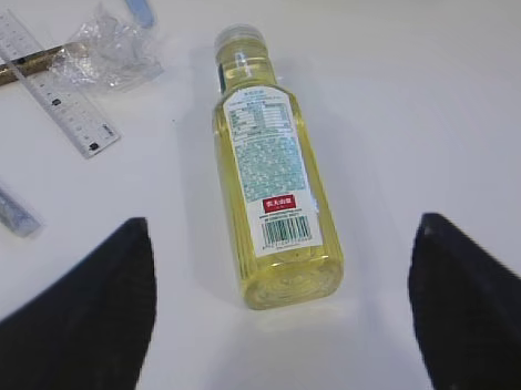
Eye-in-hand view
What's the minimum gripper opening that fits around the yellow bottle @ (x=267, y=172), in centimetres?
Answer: roughly 6.0 centimetres
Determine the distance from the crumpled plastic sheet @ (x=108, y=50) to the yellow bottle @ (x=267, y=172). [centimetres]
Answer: roughly 21.0 centimetres
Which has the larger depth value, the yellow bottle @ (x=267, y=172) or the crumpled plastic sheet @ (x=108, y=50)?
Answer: the crumpled plastic sheet
